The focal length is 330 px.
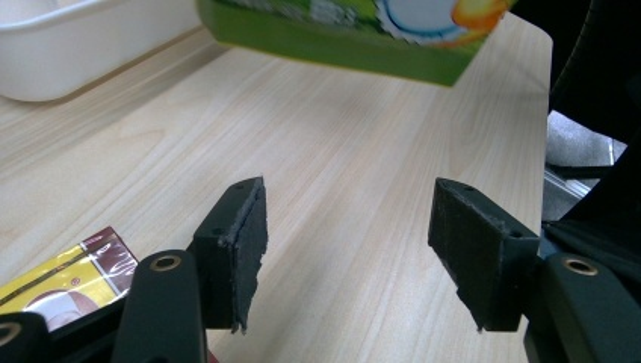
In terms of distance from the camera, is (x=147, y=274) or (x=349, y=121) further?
(x=349, y=121)

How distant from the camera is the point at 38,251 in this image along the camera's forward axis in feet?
0.454

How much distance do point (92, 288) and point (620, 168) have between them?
0.542 m

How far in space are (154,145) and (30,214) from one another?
63 millimetres

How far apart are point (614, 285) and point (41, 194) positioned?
0.678 ft

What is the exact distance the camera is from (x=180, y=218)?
0.163m

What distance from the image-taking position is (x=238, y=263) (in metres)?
0.073

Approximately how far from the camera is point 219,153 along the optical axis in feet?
0.627

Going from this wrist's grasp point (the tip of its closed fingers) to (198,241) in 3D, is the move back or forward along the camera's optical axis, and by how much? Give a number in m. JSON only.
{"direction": "back", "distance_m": 0.044}

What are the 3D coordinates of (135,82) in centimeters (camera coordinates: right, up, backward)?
(-11.6, 6.2, -20.4)

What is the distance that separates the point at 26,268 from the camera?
0.134 m

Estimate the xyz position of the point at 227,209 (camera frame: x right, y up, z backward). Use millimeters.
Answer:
(-23, -7, -82)

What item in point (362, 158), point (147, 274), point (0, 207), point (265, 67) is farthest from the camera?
point (265, 67)

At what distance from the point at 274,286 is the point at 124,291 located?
6.3 cm

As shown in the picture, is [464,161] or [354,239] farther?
[464,161]

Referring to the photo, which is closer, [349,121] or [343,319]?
[343,319]

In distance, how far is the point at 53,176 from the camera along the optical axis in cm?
15.8

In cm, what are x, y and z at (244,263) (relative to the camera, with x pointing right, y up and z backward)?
(-1.8, -1.9, -7.7)

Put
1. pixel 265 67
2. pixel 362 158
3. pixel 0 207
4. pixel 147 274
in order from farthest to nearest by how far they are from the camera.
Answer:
pixel 265 67 → pixel 362 158 → pixel 0 207 → pixel 147 274

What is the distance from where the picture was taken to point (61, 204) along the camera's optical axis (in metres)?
0.152

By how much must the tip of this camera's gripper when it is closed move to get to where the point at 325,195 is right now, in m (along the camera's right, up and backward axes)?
(-0.007, -0.001, -0.080)

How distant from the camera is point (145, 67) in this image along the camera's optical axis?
8.40 inches

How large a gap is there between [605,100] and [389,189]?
140.3 centimetres

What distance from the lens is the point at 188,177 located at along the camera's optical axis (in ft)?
0.580

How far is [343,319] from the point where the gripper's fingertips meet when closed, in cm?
7.3

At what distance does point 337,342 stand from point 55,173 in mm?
159

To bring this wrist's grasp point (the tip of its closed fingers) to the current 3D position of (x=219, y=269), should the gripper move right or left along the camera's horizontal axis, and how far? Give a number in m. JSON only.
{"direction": "left", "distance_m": 0.031}
